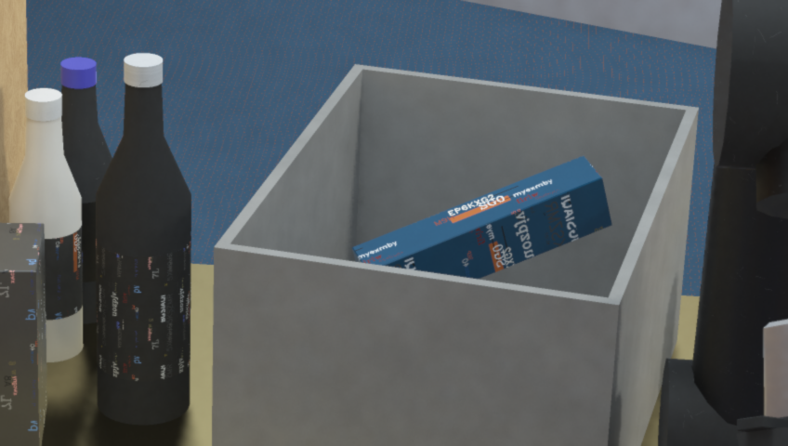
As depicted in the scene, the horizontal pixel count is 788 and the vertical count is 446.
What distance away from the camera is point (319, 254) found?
2.190m

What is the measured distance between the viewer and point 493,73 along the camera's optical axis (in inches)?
211.25

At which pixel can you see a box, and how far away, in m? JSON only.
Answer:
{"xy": [499, 226], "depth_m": 2.049}

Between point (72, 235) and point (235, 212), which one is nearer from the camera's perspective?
point (72, 235)

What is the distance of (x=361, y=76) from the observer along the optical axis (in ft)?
7.386

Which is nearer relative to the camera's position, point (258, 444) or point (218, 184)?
point (258, 444)

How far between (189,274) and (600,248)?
38.5 centimetres

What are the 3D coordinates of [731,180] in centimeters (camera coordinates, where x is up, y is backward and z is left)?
(2.9, -176.5, -22.8)

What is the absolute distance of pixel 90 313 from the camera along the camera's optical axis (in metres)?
2.275

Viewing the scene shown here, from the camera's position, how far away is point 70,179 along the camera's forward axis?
2165 millimetres

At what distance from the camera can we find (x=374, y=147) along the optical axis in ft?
7.481

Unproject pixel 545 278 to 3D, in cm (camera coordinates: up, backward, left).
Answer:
(-4.8, -228.9, -13.2)

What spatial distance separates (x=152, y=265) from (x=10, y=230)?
0.115 m

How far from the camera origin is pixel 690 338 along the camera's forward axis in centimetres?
229.6

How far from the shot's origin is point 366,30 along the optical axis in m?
5.575

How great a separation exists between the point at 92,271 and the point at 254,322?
370 millimetres

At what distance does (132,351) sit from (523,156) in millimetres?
393
